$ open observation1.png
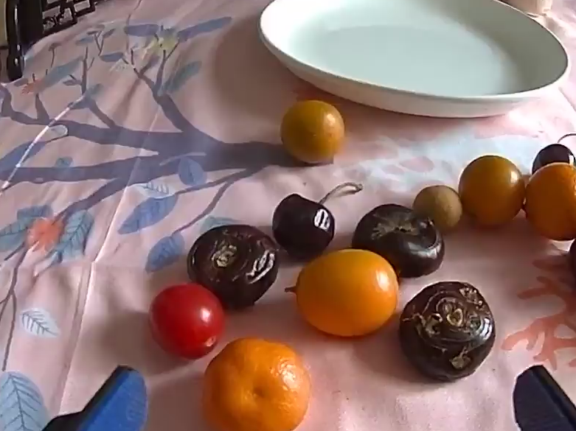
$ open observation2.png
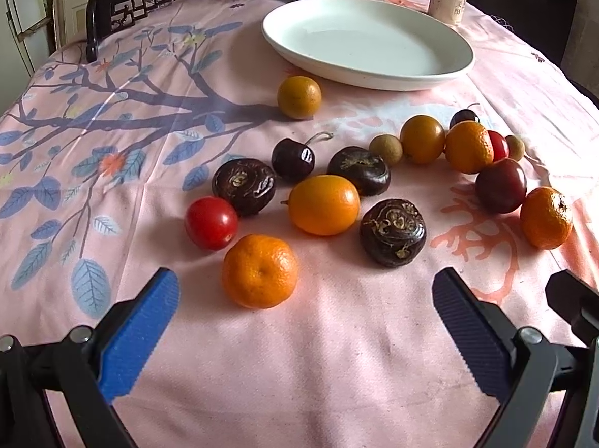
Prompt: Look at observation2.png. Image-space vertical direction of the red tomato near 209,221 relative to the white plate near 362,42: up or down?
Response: down

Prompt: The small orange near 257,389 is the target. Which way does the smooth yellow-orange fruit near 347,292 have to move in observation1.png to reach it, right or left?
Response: left

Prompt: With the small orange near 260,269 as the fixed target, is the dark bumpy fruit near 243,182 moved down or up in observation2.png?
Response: down

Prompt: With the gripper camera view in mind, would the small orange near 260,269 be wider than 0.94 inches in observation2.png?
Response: yes

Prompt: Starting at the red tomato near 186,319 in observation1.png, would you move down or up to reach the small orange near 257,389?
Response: down

